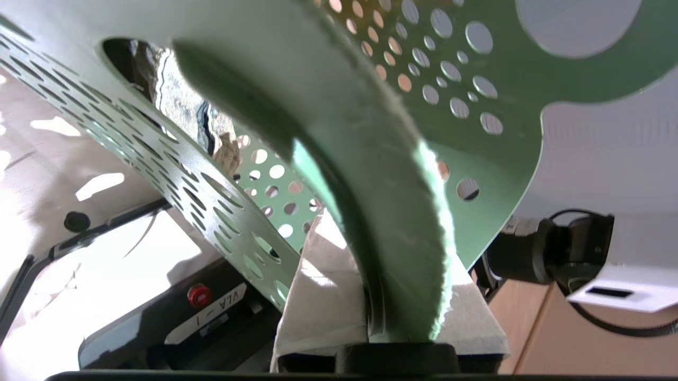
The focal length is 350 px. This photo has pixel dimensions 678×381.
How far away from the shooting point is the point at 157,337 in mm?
425

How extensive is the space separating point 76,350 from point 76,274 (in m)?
0.09

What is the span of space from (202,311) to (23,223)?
8.93 inches

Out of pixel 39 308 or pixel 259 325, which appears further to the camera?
pixel 259 325

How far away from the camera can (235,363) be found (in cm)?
42.7

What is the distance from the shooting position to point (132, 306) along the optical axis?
1.317 feet

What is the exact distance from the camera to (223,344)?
17.62 inches

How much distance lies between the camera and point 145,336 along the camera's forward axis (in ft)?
1.37

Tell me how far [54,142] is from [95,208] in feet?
0.29

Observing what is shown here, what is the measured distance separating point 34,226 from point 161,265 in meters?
0.15

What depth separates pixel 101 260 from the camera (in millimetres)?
372

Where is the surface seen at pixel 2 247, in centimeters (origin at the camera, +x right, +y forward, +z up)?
(-36.8, 37.3, -6.0)

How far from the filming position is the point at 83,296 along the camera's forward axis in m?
0.37

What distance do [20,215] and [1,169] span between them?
54 millimetres

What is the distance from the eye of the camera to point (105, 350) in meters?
0.39

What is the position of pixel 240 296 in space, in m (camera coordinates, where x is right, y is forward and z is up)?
(-0.142, 0.490, -0.147)

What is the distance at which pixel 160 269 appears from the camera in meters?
0.42

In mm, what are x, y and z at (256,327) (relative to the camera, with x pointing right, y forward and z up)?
(-114, 468, -183)

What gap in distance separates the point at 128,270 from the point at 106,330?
7.2cm
